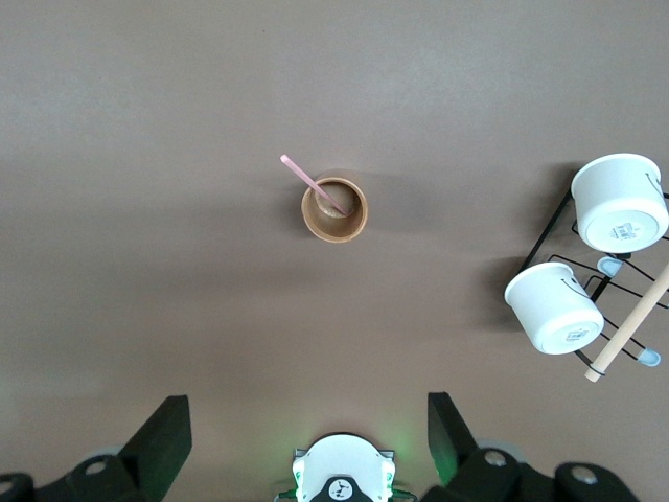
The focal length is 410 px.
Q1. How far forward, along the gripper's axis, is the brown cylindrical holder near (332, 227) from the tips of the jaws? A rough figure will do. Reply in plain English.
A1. Depth-wise, along the approach, the brown cylindrical holder near (332, 227) lies in front of the fingers by 43 centimetres.

